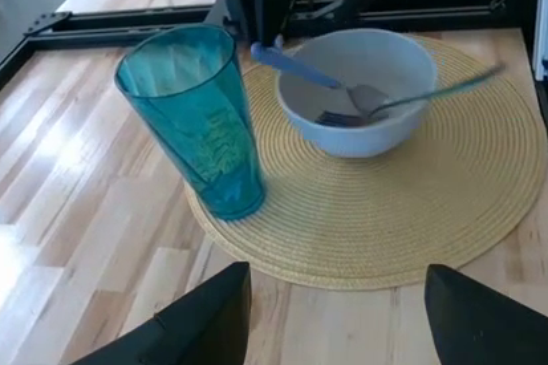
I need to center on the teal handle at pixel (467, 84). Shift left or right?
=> right
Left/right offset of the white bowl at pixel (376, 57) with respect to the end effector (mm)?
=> right 62
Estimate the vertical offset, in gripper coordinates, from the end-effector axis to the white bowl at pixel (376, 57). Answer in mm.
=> up 54
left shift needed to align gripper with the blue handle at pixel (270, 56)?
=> Yes.
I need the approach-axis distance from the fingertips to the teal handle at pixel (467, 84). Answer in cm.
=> 40.1
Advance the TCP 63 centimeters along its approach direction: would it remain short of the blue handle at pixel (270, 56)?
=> No.
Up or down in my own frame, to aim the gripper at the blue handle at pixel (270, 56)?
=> up
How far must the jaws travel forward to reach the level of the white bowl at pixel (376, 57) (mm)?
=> 388
